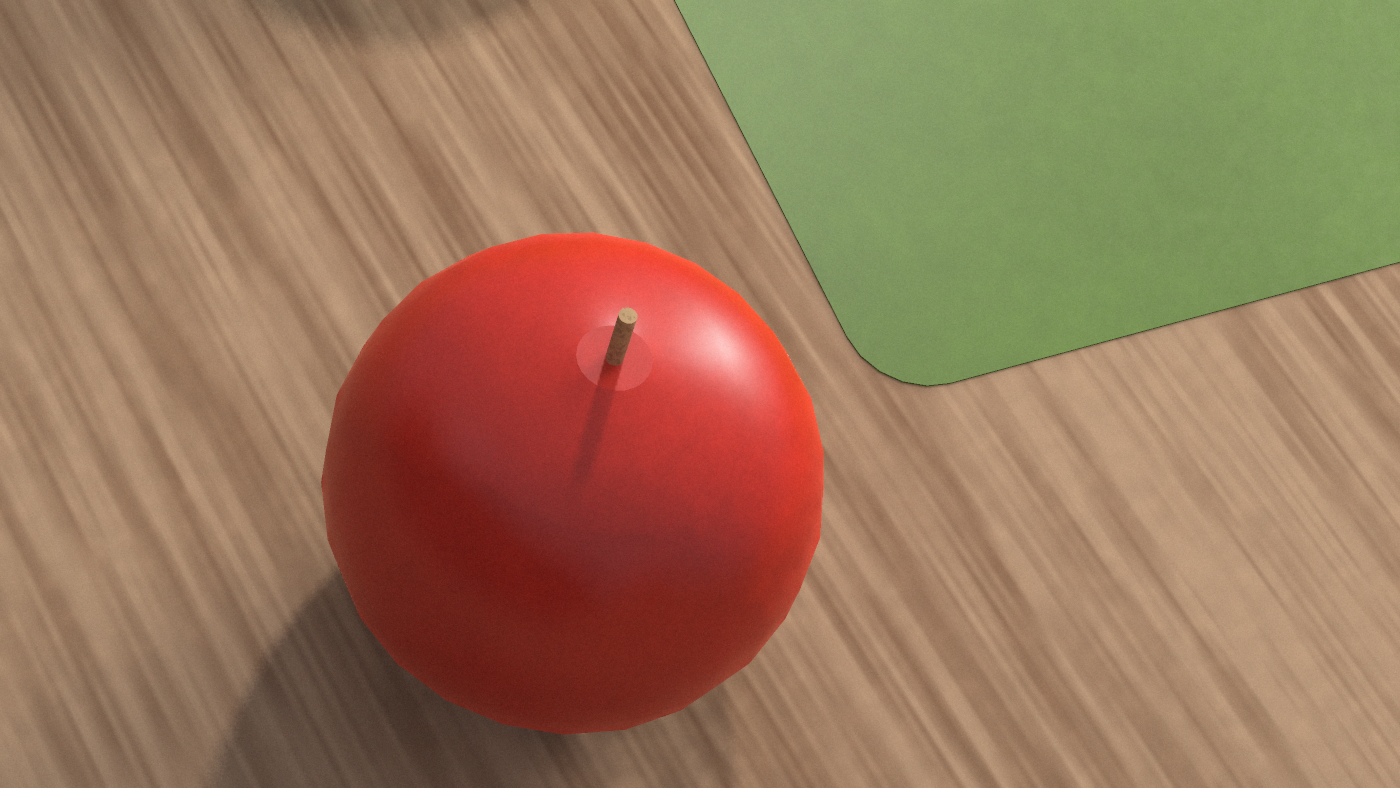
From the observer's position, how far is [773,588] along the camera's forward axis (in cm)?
34.6

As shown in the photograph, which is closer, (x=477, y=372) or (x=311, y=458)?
(x=477, y=372)

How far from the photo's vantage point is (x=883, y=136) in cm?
45.4

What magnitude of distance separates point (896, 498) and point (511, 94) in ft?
0.33

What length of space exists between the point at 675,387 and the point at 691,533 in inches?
0.78

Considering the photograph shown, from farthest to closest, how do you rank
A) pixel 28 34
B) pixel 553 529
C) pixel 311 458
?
pixel 28 34
pixel 311 458
pixel 553 529

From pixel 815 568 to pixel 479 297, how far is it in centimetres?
8.7

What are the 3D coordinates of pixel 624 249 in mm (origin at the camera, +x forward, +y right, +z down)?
(354, -11, -20)

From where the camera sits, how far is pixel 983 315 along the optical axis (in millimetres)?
437

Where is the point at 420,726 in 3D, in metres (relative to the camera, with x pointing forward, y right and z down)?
(0.375, -0.041, 0.049)

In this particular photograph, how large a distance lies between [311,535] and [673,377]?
79mm

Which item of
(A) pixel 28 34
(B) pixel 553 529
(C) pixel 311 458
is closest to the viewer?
(B) pixel 553 529

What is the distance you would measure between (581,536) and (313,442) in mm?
82

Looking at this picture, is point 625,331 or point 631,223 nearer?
point 625,331

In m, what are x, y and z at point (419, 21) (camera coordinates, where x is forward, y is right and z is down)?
(0.446, -0.050, -0.066)

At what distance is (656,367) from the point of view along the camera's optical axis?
1.105 feet

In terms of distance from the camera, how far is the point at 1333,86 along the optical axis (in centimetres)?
48.3

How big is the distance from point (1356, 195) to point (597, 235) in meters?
0.17

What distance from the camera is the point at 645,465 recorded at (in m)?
0.33

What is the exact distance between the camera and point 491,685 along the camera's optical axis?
1.124 ft

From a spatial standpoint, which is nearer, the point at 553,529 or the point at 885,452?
the point at 553,529

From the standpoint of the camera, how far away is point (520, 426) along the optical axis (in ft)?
1.08

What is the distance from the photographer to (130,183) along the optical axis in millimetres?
416
